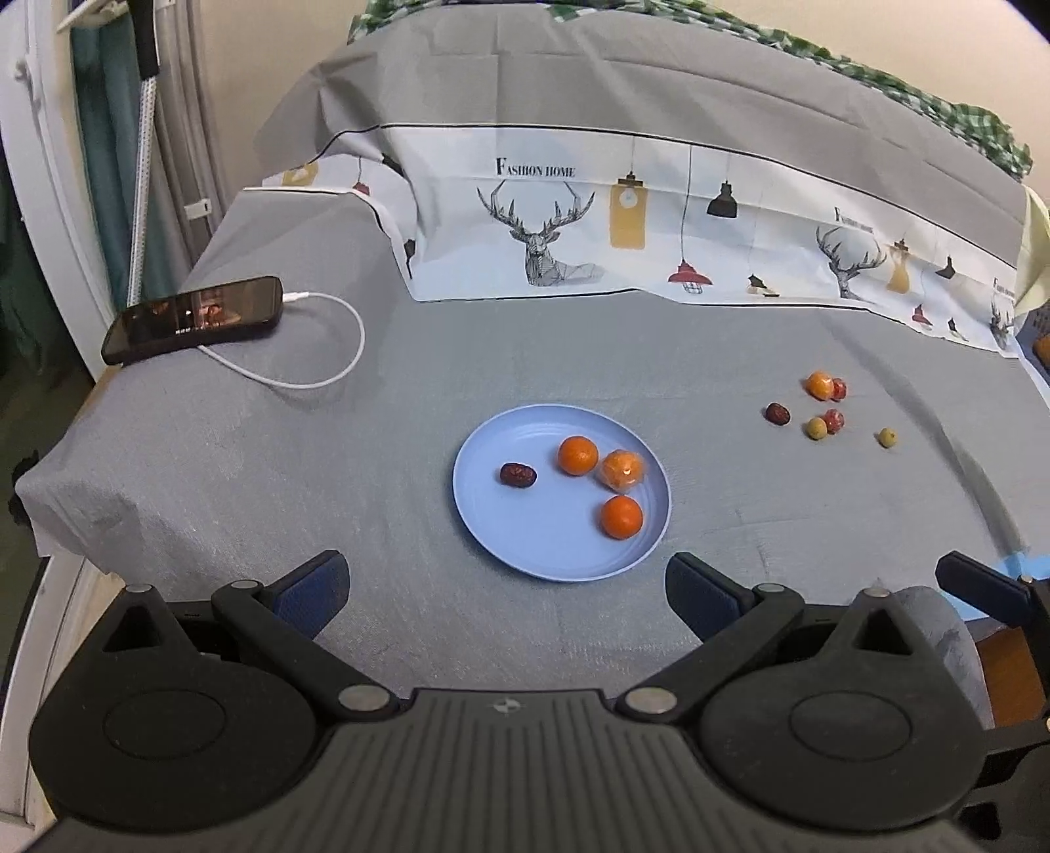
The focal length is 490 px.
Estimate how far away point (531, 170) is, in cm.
67.5
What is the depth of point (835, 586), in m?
0.378
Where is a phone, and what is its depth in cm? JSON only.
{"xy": [238, 309], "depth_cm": 33.3}
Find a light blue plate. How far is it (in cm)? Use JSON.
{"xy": [545, 528], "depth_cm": 41.5}
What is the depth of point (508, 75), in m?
0.588
